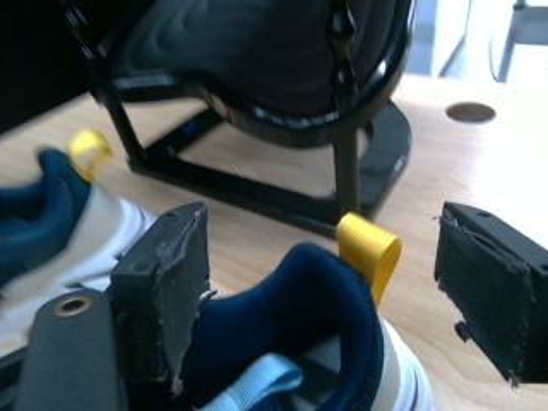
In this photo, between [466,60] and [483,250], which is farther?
[466,60]

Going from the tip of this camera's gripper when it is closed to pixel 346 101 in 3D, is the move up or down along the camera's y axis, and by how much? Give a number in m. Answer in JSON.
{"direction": "up", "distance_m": 0.066}

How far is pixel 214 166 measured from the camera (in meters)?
0.388

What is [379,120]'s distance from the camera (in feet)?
1.250

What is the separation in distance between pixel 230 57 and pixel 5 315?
229 millimetres

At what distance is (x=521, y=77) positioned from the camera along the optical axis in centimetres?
160.5

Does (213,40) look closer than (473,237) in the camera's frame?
No

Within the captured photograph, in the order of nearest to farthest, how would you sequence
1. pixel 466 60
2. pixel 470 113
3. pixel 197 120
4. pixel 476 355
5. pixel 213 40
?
pixel 476 355 → pixel 213 40 → pixel 470 113 → pixel 197 120 → pixel 466 60

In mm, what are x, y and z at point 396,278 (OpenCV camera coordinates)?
(83, 49, 248)

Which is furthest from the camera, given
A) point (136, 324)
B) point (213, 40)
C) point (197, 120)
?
point (197, 120)

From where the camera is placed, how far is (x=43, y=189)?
254mm

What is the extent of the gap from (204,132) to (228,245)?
190 millimetres

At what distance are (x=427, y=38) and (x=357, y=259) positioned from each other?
171.3 centimetres

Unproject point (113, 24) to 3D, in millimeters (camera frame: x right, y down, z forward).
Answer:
(-153, -174, 362)

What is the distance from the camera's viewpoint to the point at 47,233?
228 mm

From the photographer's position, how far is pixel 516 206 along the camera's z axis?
0.279m

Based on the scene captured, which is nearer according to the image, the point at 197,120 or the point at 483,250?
the point at 483,250

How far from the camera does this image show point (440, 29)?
1.596 meters

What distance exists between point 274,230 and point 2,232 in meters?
0.178

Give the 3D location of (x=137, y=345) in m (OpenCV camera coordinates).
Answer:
(-0.026, 0.027, 0.072)

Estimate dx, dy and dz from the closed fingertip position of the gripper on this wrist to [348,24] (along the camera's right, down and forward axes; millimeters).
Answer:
(24, -98, 75)

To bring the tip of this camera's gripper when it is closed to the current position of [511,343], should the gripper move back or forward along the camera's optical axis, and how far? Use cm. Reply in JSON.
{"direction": "back", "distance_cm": 4.0}

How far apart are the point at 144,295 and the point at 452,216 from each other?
74 millimetres

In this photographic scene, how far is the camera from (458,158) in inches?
13.20

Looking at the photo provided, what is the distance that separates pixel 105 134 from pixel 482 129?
1.463ft

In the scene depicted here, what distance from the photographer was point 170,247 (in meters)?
0.078

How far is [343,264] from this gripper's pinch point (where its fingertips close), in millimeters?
27
